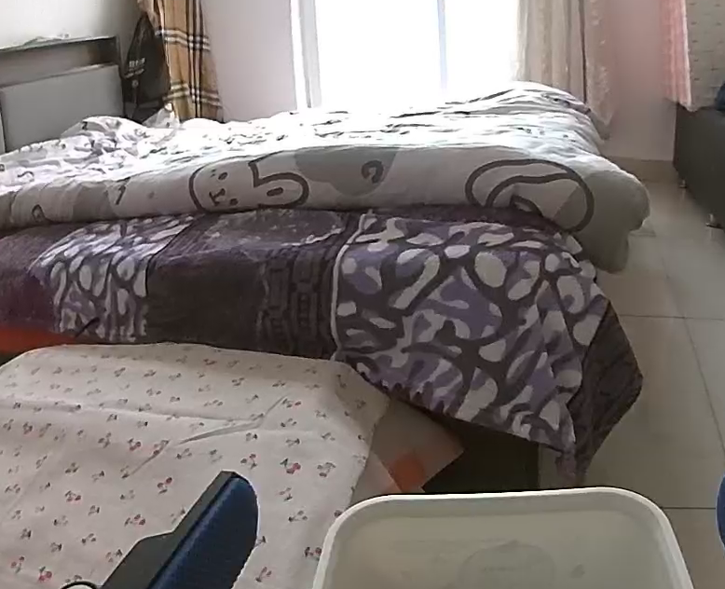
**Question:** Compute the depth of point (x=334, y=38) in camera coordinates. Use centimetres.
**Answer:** 269.9

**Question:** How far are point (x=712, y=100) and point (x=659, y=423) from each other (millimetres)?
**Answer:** 1415

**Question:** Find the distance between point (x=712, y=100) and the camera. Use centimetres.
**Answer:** 163.2

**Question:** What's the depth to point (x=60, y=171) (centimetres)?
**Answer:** 176.8

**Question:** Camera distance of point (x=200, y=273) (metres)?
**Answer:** 0.679

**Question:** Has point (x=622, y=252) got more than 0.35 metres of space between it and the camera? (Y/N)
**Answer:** Y

